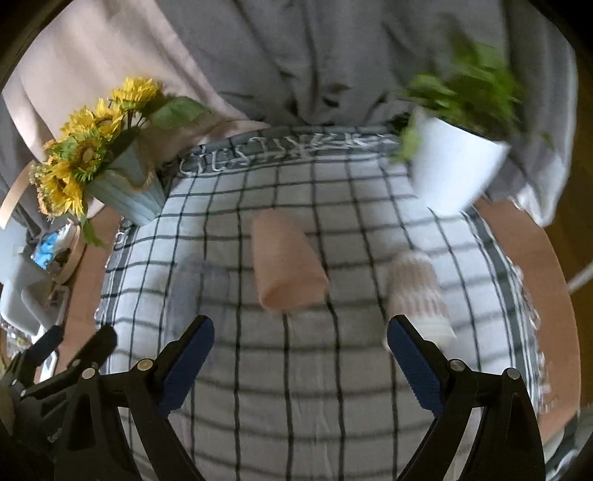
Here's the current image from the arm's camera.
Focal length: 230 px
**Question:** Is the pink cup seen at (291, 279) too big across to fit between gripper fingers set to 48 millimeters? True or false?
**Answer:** true

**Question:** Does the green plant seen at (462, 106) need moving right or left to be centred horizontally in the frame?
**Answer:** left

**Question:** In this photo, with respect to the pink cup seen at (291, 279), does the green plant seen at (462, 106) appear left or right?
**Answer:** right

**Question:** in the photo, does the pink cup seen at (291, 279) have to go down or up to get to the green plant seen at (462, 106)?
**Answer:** up

